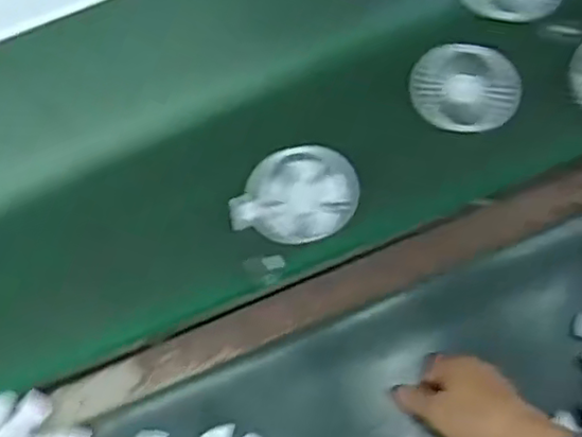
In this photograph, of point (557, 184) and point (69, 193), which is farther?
point (69, 193)

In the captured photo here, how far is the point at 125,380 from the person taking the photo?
2.133ft

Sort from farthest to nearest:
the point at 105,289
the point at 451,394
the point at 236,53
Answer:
1. the point at 105,289
2. the point at 236,53
3. the point at 451,394

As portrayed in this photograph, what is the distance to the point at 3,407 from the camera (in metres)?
0.642

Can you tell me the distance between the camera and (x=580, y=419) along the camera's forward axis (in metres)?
0.609

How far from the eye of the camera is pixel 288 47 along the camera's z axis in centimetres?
71.6

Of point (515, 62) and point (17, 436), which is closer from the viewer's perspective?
point (17, 436)

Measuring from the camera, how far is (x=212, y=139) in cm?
74.1

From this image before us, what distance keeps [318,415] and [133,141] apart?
0.337m

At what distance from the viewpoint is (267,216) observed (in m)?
0.668

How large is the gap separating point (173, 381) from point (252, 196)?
7.35 inches

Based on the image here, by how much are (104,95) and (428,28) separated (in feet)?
1.120

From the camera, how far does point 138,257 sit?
779mm

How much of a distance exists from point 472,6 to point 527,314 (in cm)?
32.9

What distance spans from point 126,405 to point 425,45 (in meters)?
0.466

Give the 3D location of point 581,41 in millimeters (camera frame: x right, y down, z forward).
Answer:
(294, -179, 701)

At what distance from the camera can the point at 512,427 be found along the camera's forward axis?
48.3 centimetres

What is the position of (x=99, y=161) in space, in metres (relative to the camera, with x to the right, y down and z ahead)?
(-0.203, -0.060, 0.744)

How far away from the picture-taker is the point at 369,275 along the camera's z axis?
27.25 inches

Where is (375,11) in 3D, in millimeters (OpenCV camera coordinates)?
(89, -216, 728)

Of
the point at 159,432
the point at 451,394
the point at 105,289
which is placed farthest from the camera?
the point at 105,289

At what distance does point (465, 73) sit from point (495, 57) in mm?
37
